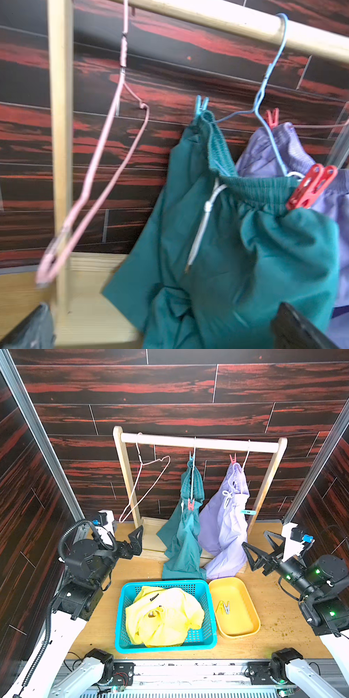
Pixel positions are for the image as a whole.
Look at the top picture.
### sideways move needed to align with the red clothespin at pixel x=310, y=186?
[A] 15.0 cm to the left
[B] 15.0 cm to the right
B

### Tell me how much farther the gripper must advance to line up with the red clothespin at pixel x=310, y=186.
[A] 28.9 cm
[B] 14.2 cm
B

